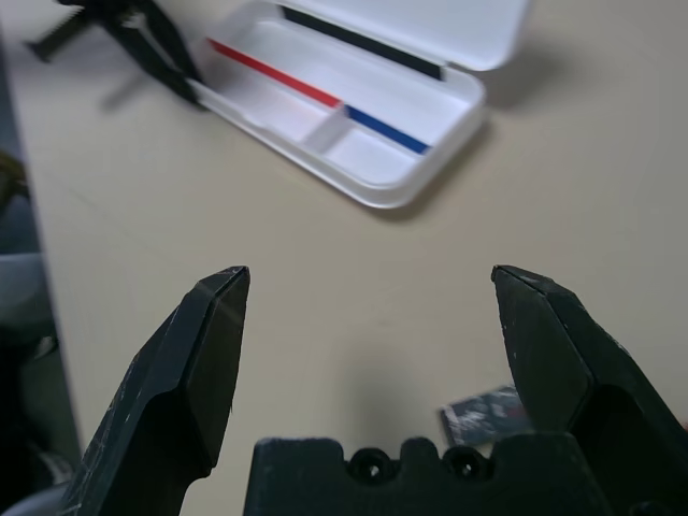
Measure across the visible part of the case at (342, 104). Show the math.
True span ~ 17.1 cm
Edges: (202, 104), (483, 104)
Apparent span = 483 - 202 = 281 px
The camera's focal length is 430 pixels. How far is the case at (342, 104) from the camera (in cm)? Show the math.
Distance from the camera = focal length * true span / apparent span = 430 * 17.1 / 281 = 26.2 cm
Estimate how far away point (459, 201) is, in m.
0.218
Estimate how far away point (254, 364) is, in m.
0.194
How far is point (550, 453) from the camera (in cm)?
6.0
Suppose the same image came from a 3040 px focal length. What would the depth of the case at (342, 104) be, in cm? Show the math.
Distance from the camera = focal length * true span / apparent span = 3040 * 17.1 / 281 = 185.0 cm
